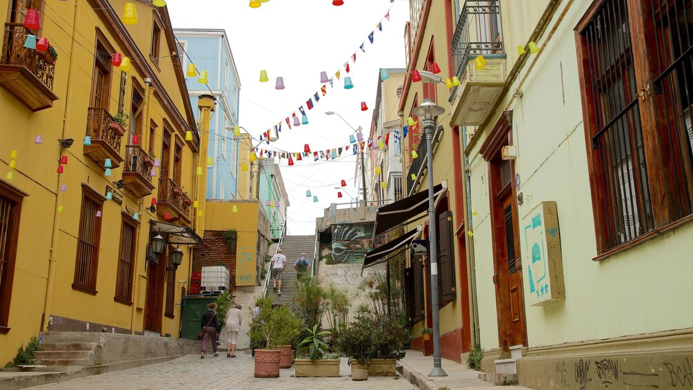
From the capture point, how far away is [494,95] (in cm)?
913

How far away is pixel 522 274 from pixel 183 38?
2810 cm

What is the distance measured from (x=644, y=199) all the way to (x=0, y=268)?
9.20 meters

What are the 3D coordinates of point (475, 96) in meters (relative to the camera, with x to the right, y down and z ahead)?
(1.87, -1.43, 9.09)

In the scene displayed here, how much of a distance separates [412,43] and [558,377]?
1536cm

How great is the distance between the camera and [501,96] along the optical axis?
9.13m

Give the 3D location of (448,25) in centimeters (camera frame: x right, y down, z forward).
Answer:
(208, -344, 1277)

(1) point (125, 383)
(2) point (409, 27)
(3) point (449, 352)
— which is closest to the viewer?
(1) point (125, 383)

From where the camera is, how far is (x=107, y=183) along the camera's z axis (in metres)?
14.1

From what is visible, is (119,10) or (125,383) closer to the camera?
(125,383)

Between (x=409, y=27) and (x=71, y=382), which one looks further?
(x=409, y=27)

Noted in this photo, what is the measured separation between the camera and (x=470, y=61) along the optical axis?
8930 mm

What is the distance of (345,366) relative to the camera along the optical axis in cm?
1416

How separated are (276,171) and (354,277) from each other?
30028mm

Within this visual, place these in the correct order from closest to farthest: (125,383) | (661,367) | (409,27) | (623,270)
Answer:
1. (661,367)
2. (623,270)
3. (125,383)
4. (409,27)

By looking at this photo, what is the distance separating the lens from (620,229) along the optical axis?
5285 mm

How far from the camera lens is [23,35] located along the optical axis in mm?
9875

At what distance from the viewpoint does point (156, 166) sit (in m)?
16.4

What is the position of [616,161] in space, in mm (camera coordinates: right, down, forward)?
(2298, -282, 5340)

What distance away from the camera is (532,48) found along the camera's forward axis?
23.6 ft

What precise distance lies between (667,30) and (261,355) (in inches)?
334

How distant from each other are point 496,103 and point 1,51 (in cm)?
758

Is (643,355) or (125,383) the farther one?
(125,383)
